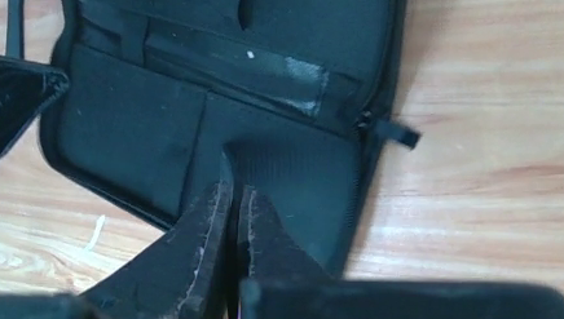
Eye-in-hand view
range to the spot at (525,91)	23.2 cm
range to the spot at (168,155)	32.0 cm
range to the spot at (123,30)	32.1 cm
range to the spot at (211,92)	30.0 cm
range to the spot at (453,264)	25.6 cm
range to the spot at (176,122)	31.4 cm
